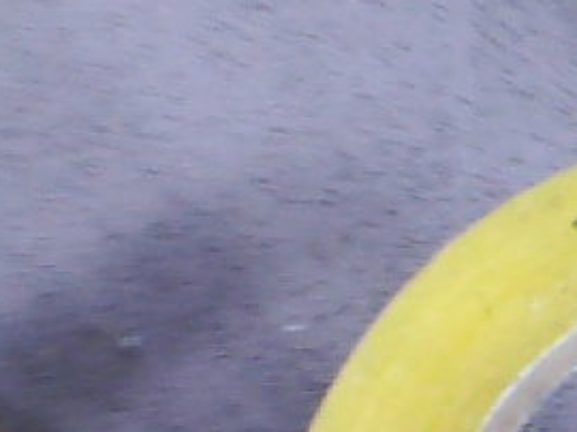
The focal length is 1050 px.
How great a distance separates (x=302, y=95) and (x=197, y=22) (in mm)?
48

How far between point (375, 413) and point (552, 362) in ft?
0.06

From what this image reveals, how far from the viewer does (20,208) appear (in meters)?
0.36

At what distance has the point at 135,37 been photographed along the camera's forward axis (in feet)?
1.22

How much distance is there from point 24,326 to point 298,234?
0.09 m

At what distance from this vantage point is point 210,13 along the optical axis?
1.205ft

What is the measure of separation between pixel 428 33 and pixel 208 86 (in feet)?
0.25

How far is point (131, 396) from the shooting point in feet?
1.06

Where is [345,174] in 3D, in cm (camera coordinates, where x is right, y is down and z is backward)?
(1.8, -1.3, -33.3)

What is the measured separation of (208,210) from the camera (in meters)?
0.34

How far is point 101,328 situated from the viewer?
333 mm

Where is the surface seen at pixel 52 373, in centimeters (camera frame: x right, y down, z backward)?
(-7.2, 4.9, -33.1)

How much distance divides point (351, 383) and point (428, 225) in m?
0.23

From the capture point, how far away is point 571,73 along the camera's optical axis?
324 mm

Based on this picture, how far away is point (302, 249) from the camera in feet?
1.07

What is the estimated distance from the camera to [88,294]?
1.110 feet

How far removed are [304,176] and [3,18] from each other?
129 millimetres

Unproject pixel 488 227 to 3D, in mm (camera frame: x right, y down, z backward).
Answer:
(19, 1, -98)
